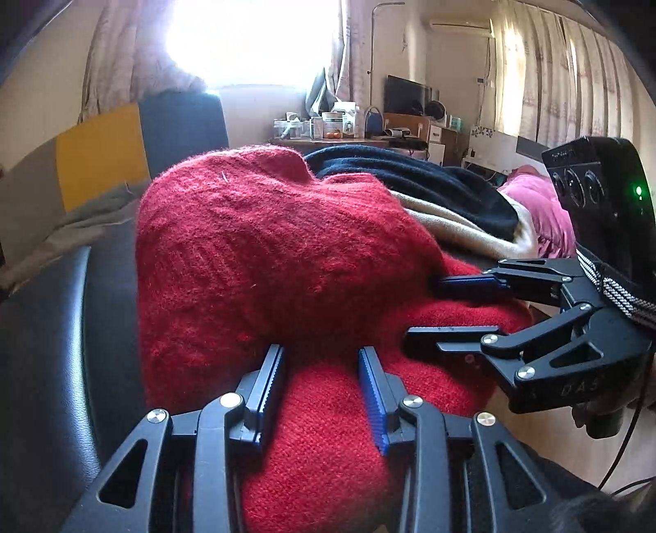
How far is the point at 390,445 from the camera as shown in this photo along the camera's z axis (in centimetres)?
6.8

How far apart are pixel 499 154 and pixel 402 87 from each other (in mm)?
1270

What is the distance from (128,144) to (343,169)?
35.33 inches

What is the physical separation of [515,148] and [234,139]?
2712 mm

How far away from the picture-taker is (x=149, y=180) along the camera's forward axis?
730 mm

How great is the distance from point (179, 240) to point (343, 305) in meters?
0.094

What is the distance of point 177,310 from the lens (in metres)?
0.107

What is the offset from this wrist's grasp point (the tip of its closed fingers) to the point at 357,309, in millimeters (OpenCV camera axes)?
(19, -21, 2)

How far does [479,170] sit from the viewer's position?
85.87 inches

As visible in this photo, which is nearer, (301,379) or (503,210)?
(301,379)

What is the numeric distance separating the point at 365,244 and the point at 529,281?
120mm

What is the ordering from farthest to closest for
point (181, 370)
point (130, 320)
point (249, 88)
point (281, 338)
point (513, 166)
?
point (513, 166), point (249, 88), point (130, 320), point (281, 338), point (181, 370)

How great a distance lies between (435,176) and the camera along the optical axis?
1.158 feet

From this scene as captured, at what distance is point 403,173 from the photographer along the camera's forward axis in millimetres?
354

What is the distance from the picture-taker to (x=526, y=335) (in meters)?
0.092

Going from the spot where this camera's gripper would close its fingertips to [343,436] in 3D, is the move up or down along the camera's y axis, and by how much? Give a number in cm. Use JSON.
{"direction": "down", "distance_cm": 2.4}

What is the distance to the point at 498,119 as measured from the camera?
1824mm

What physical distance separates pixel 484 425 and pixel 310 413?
67 mm

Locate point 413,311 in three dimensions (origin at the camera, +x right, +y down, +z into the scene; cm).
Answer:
(5.6, 1.7, 14.8)

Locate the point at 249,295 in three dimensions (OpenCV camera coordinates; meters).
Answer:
(-0.035, 0.005, 0.119)

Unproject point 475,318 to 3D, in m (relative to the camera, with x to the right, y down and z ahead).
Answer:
(0.094, 0.021, 0.135)

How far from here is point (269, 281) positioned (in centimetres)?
12.3

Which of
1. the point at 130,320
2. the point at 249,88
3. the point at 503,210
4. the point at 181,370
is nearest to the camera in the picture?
the point at 181,370

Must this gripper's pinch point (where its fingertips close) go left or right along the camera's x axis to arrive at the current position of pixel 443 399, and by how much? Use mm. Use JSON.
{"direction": "right", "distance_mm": 59}

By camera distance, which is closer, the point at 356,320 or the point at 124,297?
the point at 356,320

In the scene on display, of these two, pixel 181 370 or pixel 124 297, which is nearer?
pixel 181 370

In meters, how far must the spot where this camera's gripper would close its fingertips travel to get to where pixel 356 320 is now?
0.024
